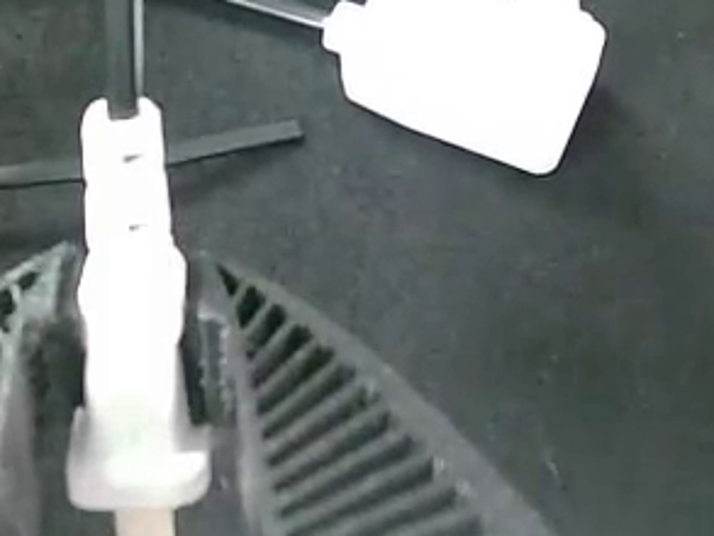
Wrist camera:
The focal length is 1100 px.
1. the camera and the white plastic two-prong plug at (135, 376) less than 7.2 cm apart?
no
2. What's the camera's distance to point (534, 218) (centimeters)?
The depth of point (534, 218) is 23.7 cm.
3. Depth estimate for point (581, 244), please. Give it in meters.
The depth of point (581, 244) is 0.235 m.
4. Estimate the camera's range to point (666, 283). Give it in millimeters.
Point (666, 283) is at a depth of 233 mm.
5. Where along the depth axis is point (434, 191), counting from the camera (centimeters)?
From the lens, point (434, 191) is about 23.8 cm away.
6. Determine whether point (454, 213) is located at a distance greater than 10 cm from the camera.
yes
